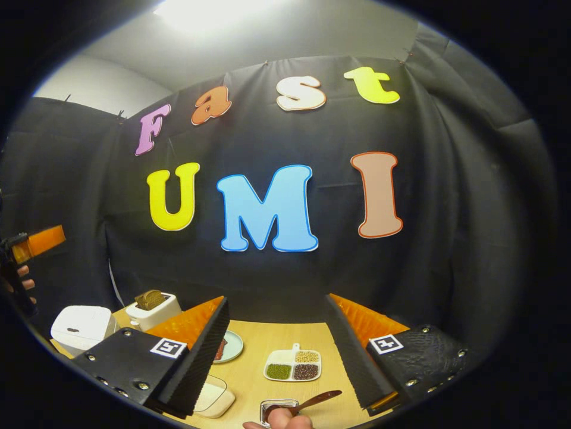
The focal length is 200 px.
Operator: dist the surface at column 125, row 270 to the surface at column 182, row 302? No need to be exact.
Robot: 45 centimetres.
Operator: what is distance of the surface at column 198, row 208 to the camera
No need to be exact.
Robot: 69 centimetres.
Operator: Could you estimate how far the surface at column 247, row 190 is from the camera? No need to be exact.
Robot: 65 centimetres.
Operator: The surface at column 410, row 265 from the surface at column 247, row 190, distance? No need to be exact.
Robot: 66 centimetres.
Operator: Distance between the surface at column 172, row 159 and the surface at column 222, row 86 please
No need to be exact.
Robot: 48 centimetres.
